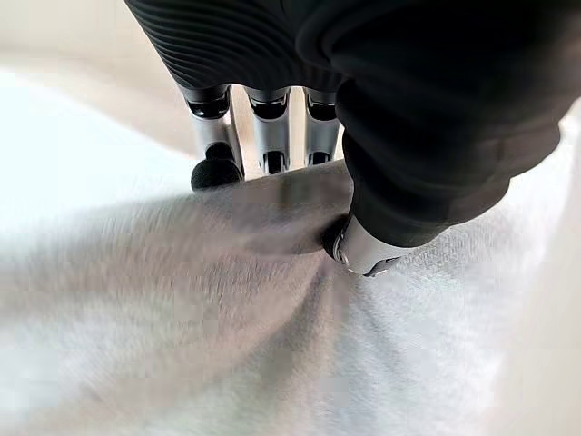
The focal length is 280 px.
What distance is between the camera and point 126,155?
165mm

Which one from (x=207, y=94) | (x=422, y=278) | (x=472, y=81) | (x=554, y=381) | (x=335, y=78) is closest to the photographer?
(x=472, y=81)

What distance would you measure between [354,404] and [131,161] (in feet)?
0.557

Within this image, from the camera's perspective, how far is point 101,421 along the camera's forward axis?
10.8 cm

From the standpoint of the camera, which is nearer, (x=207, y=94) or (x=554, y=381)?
(x=207, y=94)

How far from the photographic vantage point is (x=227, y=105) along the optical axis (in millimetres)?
118

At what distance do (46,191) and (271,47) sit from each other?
135mm

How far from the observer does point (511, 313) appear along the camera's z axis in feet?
0.433

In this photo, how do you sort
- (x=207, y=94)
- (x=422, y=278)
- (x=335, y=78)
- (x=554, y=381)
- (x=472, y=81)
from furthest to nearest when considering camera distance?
(x=554, y=381) > (x=422, y=278) > (x=207, y=94) > (x=335, y=78) > (x=472, y=81)

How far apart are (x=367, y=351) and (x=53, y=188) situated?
164 millimetres

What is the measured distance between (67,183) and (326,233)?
132 millimetres

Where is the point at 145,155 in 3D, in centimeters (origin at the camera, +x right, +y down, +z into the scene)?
(-8.9, -4.6, 16.7)

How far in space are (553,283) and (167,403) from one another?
0.183 m

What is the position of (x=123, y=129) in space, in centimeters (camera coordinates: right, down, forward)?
(-10.4, -6.3, 17.1)

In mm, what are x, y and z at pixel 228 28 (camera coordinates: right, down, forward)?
(-16, -46, 64)

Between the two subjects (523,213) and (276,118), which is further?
(523,213)

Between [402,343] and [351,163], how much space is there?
3.52 inches

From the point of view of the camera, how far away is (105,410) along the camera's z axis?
11.0 centimetres

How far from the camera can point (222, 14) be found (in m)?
0.064

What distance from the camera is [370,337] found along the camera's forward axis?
12.0 centimetres

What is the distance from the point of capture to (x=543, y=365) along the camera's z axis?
180mm

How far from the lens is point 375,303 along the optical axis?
12.5cm

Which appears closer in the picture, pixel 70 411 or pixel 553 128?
pixel 553 128
